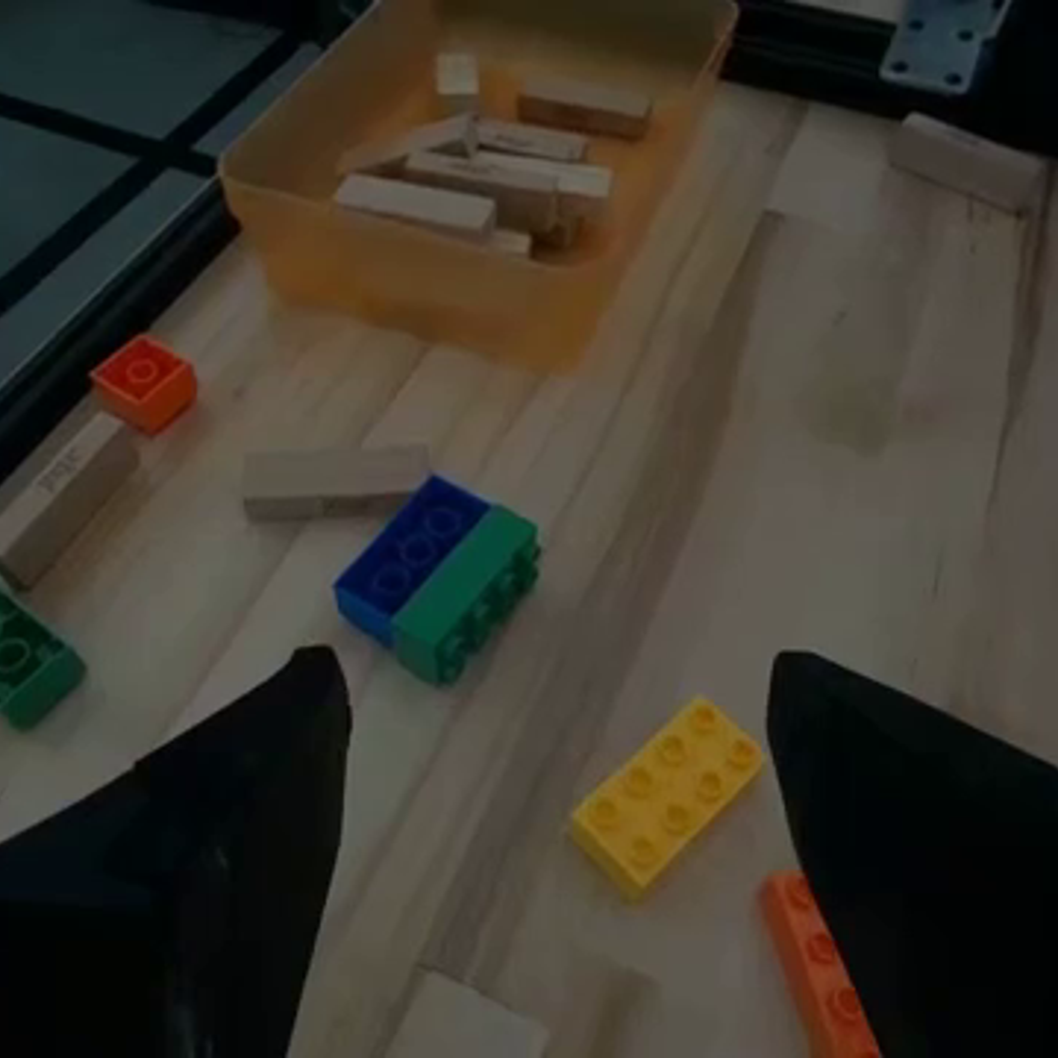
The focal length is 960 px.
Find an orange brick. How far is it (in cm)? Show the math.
Pixel: (142, 380)
Endpoints: (113, 412), (177, 356)
Apparent size = sqrt((177 - 113)^2 + (412 - 356)^2) = 85 px
Physical size: about 3.7 cm
Distance = focal length * physical size / apparent size = 960 * 3.7 / 85 = 41.8 cm
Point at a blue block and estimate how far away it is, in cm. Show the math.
Pixel: (442, 512)
Endpoints: (357, 623), (453, 486)
Apparent size = sqrt((453 - 357)^2 + (623 - 486)^2) = 167 px
Physical size: about 6.6 cm
Distance = focal length * physical size / apparent size = 960 * 6.6 / 167 = 37.9 cm
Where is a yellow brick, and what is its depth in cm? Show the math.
Pixel: (665, 794)
Endpoints: (600, 862), (735, 727)
Apparent size = sqrt((735 - 600)^2 + (862 - 727)^2) = 191 px
Physical size: about 6.4 cm
Distance = focal length * physical size / apparent size = 960 * 6.4 / 191 = 32.2 cm
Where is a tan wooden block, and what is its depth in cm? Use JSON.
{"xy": [45, 515], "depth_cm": 36.6}
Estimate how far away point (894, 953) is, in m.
0.082
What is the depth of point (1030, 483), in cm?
40.5
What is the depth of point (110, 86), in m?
2.091
